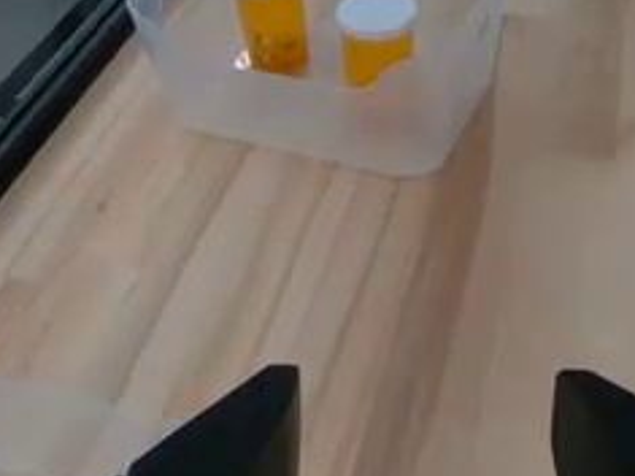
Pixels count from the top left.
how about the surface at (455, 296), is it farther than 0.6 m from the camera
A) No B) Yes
A)
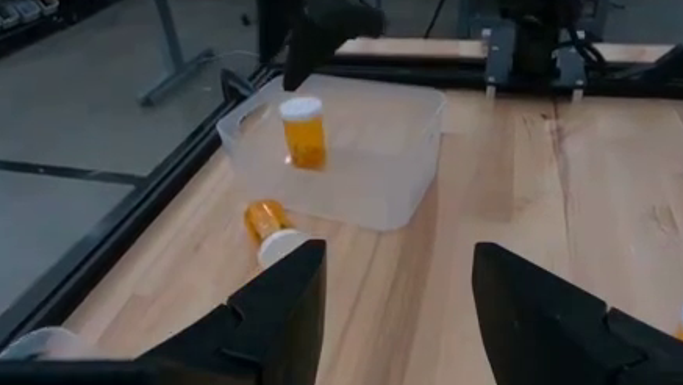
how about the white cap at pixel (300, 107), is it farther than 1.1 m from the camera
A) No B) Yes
A)
